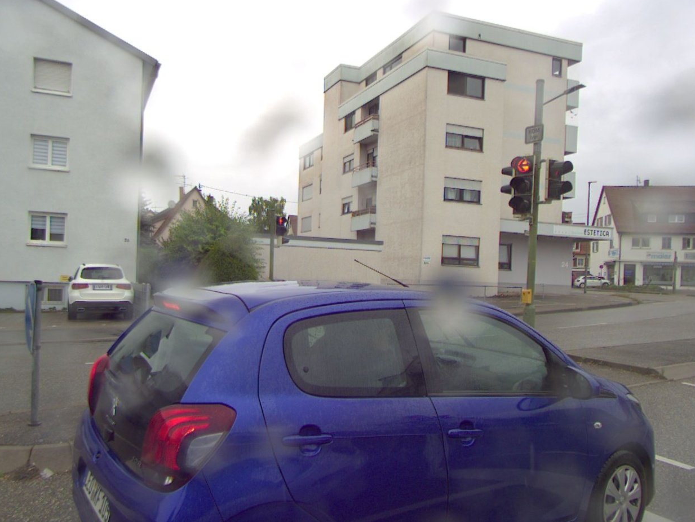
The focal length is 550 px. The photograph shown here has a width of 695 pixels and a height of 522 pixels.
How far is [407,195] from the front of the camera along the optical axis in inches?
1228

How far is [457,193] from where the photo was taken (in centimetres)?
3139

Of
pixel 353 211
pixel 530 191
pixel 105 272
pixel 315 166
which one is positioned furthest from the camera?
pixel 315 166

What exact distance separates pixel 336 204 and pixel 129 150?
2070cm

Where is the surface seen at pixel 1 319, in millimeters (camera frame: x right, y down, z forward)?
(-12070, 1928, 18069)

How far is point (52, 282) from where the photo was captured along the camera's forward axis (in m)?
18.9

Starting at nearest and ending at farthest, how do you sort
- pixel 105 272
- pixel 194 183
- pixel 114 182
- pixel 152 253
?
pixel 105 272 → pixel 114 182 → pixel 152 253 → pixel 194 183

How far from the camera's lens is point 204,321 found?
6.89 feet

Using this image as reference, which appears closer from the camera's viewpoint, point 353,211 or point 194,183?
point 353,211

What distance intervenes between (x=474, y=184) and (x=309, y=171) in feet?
69.0

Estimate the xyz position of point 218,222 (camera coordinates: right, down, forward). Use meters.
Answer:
(-4.23, -1.22, 17.81)

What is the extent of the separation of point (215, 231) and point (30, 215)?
23.5 feet

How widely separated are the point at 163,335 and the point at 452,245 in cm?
2922

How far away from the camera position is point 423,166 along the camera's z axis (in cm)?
3026

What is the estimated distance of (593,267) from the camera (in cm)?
7938

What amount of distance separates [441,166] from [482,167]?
266cm

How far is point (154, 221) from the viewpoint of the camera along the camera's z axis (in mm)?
68253

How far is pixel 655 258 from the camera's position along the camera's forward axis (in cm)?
7206

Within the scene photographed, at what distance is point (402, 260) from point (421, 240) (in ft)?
5.88

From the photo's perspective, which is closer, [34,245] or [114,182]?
[34,245]

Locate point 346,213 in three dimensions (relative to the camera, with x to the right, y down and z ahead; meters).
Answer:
(-0.13, -3.08, 37.89)

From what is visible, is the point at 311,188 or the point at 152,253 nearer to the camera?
the point at 152,253

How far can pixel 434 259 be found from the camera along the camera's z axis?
3054 centimetres
